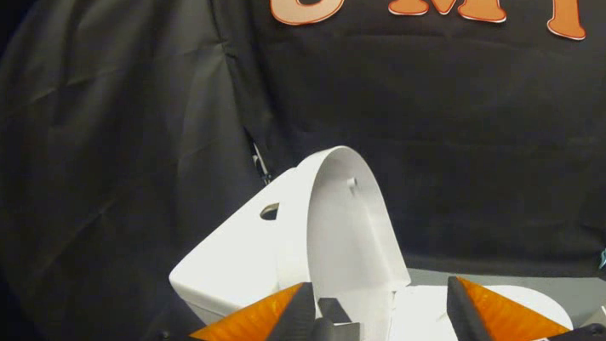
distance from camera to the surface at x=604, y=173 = 59.8 cm.
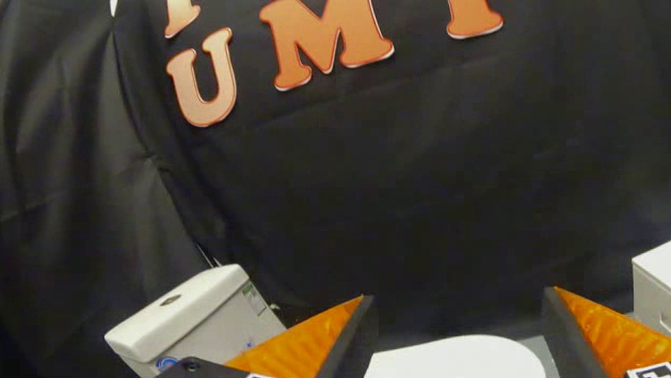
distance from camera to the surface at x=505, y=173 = 98.1 cm.
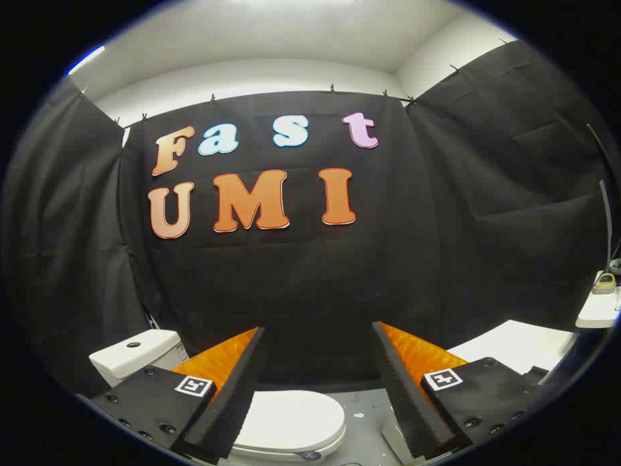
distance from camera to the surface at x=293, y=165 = 110.6 cm.
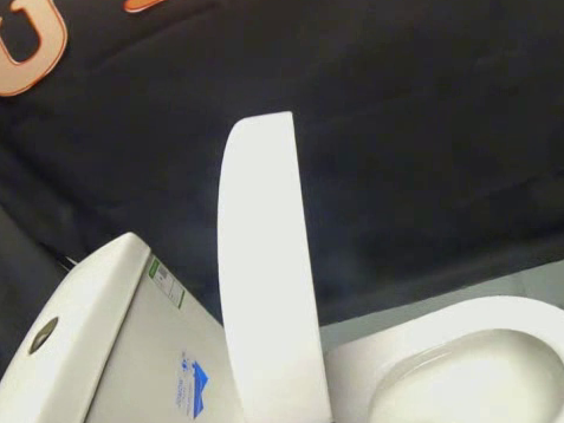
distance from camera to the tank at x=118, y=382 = 30.9 cm.
